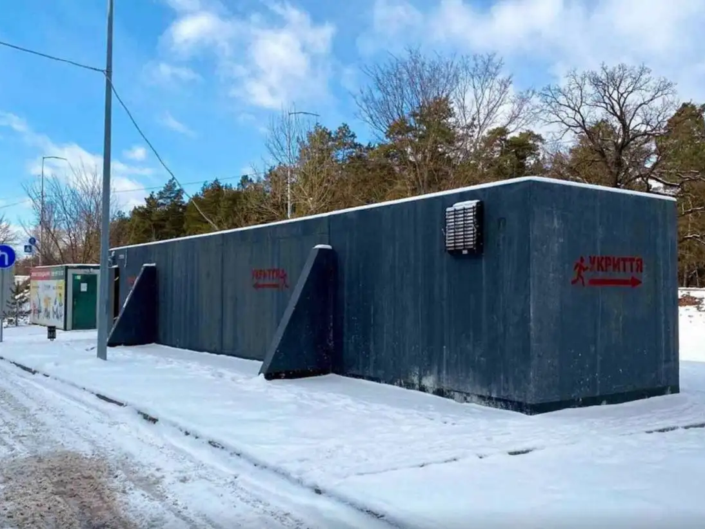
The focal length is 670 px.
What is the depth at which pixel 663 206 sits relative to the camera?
9342 millimetres

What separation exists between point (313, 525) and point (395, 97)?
25.0 m

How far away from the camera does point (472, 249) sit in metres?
8.54

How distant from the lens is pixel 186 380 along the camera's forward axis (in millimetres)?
11275

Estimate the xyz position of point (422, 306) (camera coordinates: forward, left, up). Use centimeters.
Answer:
(948, -100, -59)

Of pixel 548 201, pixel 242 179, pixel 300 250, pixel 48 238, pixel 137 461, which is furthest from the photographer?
pixel 242 179

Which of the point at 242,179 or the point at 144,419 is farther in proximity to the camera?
the point at 242,179

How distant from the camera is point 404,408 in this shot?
27.6 feet

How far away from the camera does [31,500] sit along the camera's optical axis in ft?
17.1

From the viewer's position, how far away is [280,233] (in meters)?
13.0

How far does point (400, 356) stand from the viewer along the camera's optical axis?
985 cm

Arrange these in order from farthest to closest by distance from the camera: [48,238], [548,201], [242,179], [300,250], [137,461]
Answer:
1. [242,179]
2. [48,238]
3. [300,250]
4. [548,201]
5. [137,461]

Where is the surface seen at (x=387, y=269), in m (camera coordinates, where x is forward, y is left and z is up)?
(10.24, -0.54, -0.08)

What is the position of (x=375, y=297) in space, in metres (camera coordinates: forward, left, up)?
(10.48, -0.35, -0.51)

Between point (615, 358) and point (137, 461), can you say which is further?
point (615, 358)

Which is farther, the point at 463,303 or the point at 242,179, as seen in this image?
the point at 242,179

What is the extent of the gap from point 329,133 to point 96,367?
22445 millimetres

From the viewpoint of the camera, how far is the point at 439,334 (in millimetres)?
9134

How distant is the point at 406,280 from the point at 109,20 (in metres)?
10.00

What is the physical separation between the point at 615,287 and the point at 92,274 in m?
19.1

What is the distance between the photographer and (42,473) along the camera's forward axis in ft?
19.7

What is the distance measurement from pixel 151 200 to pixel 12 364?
46.6 meters

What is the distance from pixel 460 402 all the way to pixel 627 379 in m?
2.24
